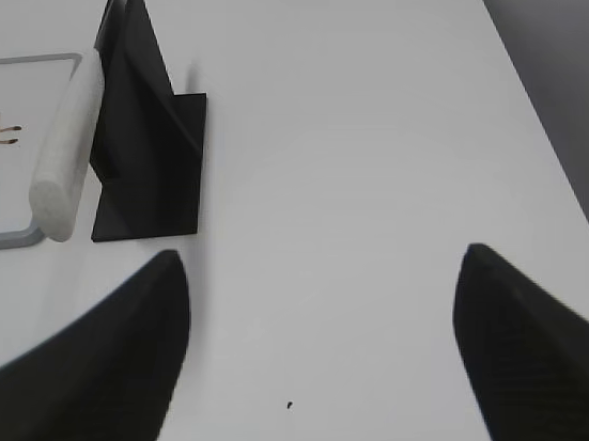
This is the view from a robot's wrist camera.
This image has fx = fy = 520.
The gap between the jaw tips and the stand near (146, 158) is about 30 centimeters.
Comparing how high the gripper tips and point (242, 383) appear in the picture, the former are higher.
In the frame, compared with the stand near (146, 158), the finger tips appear lower.
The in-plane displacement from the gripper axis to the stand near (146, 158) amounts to 13 centimeters to the left and 7 centimeters down.
